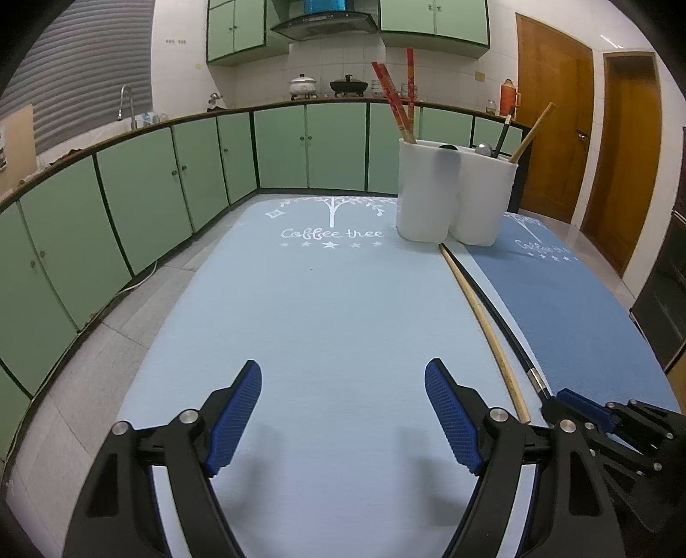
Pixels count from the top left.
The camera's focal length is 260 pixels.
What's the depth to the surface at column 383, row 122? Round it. 1.52m
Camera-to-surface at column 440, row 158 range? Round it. 0.25m
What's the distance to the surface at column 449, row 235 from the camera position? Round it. 0.34m
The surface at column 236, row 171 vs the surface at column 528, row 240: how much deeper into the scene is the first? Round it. 1.37m
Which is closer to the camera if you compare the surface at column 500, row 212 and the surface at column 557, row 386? The surface at column 557, row 386
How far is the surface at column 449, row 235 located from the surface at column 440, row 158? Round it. 0.12m
